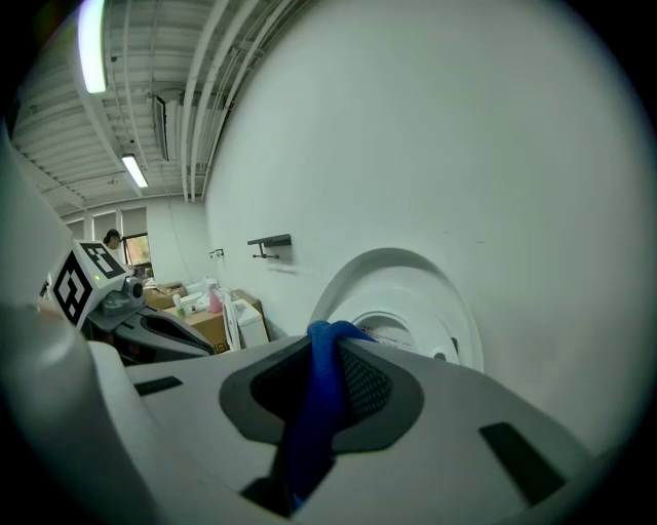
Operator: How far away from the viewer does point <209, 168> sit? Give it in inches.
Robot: 79.1 inches
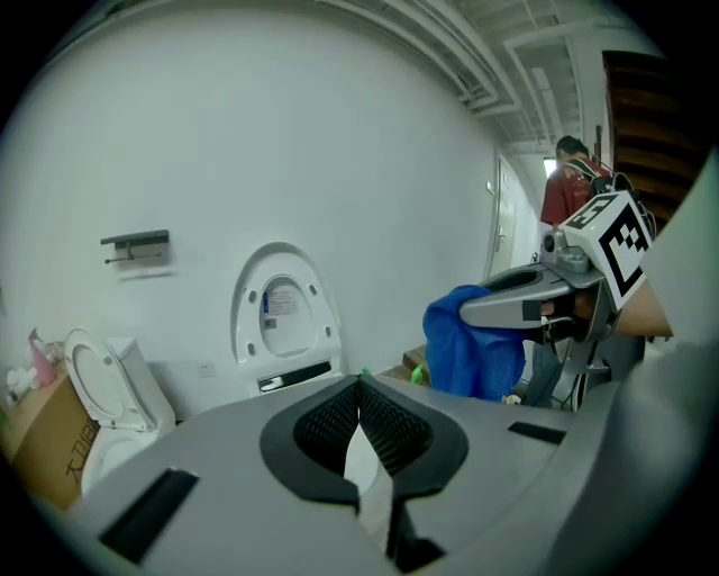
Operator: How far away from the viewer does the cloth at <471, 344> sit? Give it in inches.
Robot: 5.9 inches
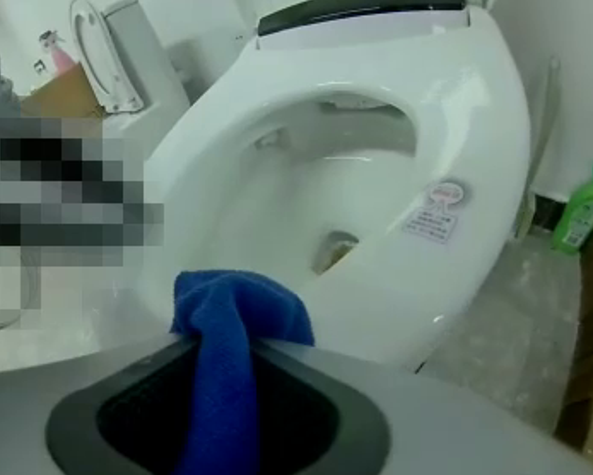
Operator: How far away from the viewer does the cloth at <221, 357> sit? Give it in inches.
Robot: 3.3 inches
